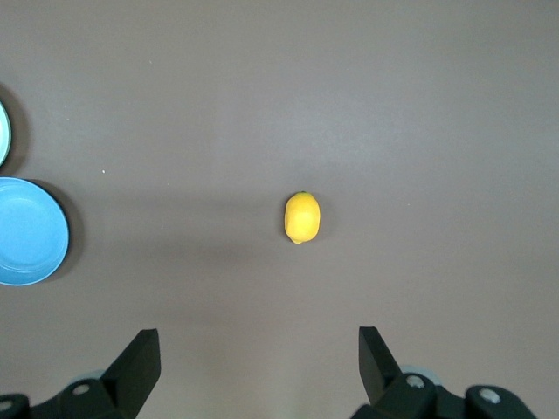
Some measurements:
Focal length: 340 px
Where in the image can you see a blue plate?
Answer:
column 26, row 231
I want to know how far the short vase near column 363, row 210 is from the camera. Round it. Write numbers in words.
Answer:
Can't see any short vase.
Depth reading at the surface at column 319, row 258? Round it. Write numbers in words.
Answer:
Sixty-three centimetres.
